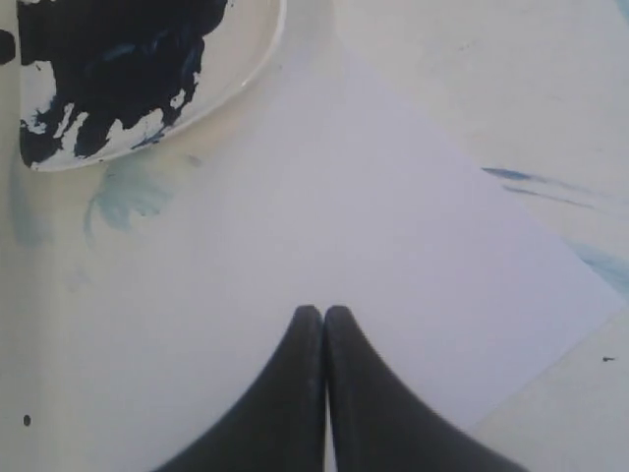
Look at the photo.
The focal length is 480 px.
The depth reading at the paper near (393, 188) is 23.9 cm.
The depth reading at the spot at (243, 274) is 27.2 cm.
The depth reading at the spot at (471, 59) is 23.0 cm.
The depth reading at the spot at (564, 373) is 19.7 cm.
